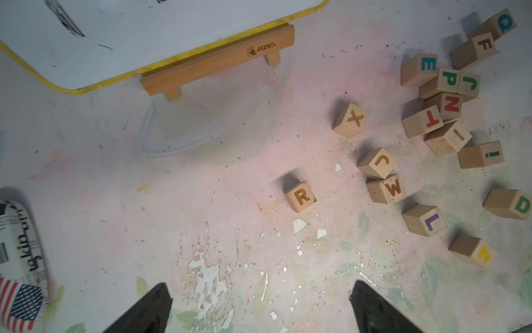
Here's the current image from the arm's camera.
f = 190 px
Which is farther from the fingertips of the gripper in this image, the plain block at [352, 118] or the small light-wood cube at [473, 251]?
small light-wood cube
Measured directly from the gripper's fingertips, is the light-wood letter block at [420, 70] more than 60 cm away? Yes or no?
No.
